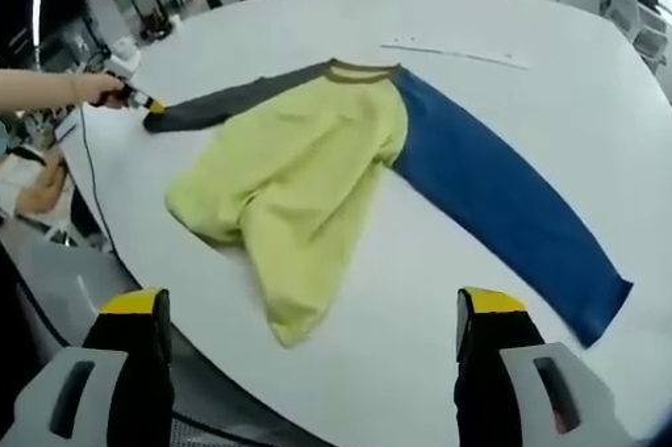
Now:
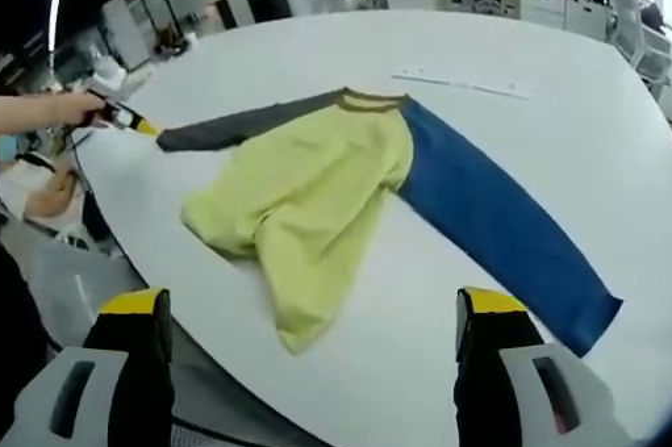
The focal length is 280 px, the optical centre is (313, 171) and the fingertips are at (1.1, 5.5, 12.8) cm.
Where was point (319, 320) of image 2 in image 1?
[312, 311]
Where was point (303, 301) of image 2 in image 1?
[293, 290]
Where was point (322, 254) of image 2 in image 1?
[314, 236]
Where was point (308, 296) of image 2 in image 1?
[299, 284]
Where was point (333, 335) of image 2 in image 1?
[328, 325]
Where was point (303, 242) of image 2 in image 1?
[292, 224]
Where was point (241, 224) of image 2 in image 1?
[225, 207]
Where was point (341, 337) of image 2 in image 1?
[336, 326]
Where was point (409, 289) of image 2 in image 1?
[407, 272]
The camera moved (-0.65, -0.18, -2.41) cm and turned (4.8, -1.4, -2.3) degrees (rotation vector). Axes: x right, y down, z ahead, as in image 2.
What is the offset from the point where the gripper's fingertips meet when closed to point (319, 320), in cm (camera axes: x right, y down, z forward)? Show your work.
Match in image 1: (312, 311)
Lens distortion: too large to triangulate
Estimated depth ≈ 23.9 cm
Right of the camera ≈ 0.6 cm
Down from the camera ≈ 14.3 cm
From the fingertips = (right, down, depth) - fingertips = (0.6, 14.3, 23.9) - (1.1, 5.5, 12.8) = (-0.5, 8.8, 11.1) cm
Would closing now pinch that exact spot? no
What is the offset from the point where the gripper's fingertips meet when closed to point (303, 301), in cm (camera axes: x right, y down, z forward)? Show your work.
Match in image 1: (293, 290)
Lens distortion: too large to triangulate
Estimated depth ≈ 24.8 cm
Right of the camera ≈ -1.0 cm
Down from the camera ≈ 12.6 cm
From the fingertips = (right, down, depth) - fingertips = (-1.0, 12.6, 24.8) - (1.1, 5.5, 12.8) = (-2.1, 7.1, 12.0) cm
Would closing now pinch that exact spot? no
